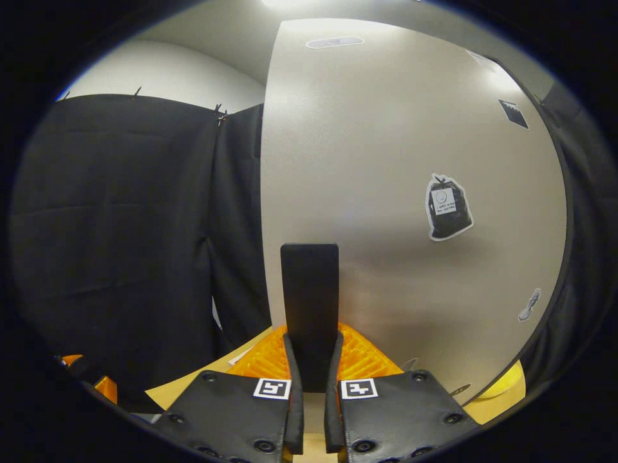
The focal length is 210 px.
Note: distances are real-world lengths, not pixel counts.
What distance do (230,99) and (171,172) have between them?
1.795 metres

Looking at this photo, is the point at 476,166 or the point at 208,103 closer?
the point at 476,166

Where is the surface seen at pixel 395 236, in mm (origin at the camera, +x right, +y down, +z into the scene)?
(66, 5, 148)

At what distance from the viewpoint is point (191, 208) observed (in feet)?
2.266

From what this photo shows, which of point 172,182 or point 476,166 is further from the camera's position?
point 172,182

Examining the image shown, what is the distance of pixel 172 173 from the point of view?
613mm

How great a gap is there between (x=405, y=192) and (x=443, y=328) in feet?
0.492

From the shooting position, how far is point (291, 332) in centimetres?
12.2

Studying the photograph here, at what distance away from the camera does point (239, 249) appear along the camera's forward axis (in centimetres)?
74.6

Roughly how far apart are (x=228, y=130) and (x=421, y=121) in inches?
31.94

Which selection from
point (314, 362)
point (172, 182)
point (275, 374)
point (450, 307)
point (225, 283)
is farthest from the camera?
point (225, 283)

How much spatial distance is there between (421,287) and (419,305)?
0.063ft

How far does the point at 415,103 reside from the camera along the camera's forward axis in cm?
14.4

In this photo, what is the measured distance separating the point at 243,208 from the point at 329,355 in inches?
27.28

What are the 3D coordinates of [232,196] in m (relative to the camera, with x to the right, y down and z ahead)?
(-0.290, -0.152, 0.734)

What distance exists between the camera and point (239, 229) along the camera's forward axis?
74.0 cm

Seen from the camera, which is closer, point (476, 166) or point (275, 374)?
point (275, 374)

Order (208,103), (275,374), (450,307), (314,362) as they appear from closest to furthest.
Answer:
(275,374)
(314,362)
(450,307)
(208,103)

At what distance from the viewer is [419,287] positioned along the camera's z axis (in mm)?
146

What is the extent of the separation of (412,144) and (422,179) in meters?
0.035

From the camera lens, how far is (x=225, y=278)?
770 millimetres

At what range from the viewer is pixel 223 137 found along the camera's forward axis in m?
0.723

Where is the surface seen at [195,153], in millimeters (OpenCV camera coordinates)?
(-461, -361, 687)
